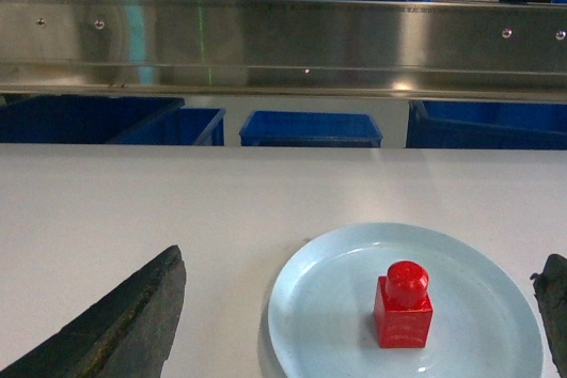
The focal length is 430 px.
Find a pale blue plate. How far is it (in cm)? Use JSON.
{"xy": [479, 364], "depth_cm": 28.3}
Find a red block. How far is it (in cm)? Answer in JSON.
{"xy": [404, 311], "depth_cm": 27.6}
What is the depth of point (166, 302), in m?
0.087
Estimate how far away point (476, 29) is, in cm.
44.7
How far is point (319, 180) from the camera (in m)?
0.488
